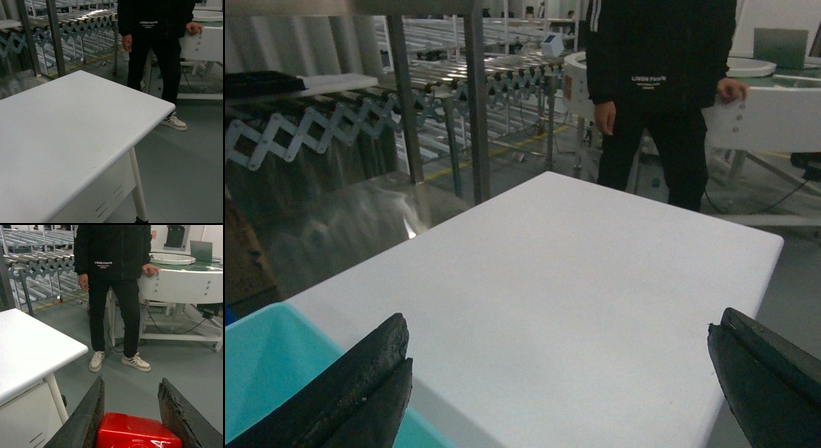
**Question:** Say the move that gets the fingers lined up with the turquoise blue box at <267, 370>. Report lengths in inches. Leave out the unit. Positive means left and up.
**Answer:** 9.6, -8.0

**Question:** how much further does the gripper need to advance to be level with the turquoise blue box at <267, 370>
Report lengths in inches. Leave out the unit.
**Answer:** 6.1

